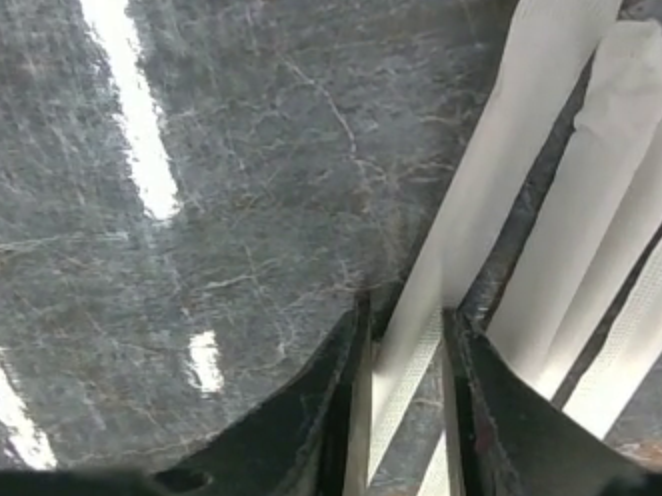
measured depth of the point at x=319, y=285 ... 14.9 cm
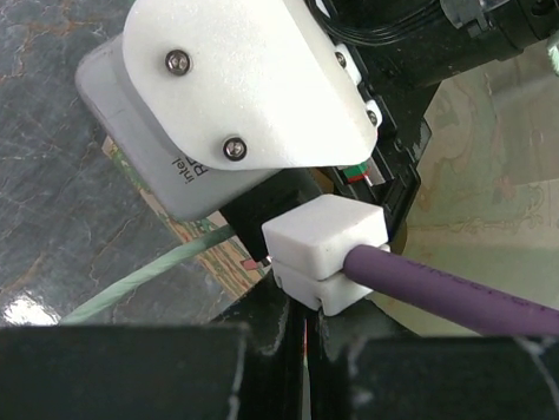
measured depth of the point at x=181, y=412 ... 3.1 cm
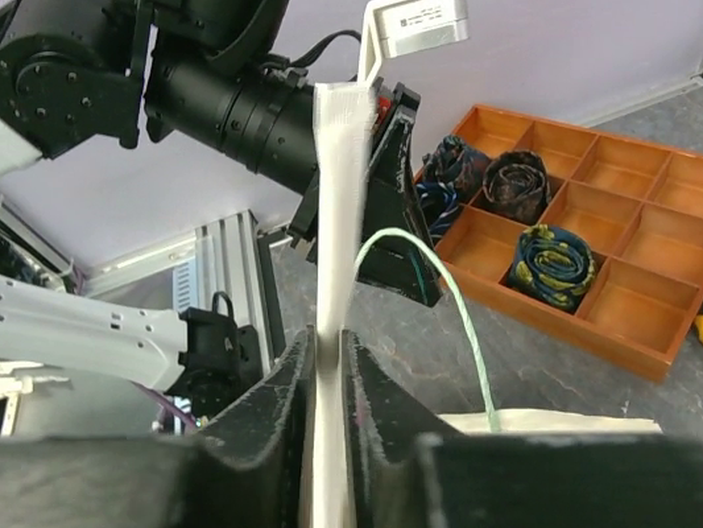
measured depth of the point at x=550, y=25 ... 67.9 cm
